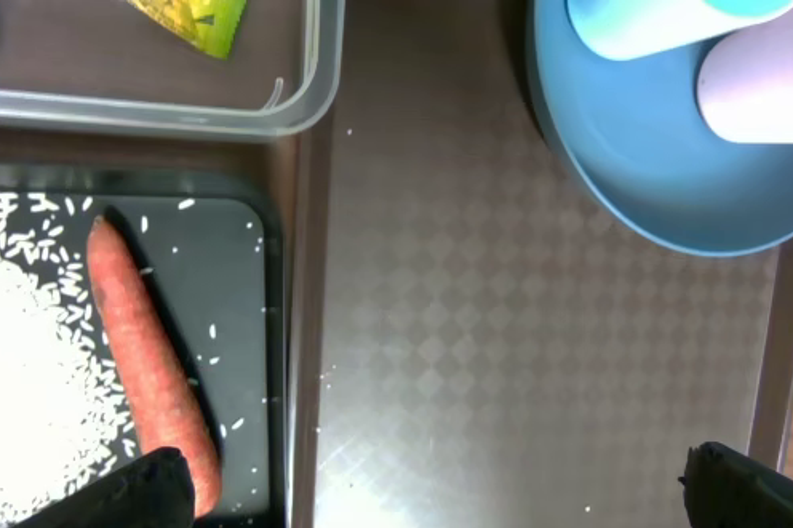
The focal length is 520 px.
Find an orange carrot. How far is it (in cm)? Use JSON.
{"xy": [162, 400], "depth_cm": 21.6}
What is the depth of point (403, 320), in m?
0.260
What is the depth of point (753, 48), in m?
0.237
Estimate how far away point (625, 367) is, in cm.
29.7
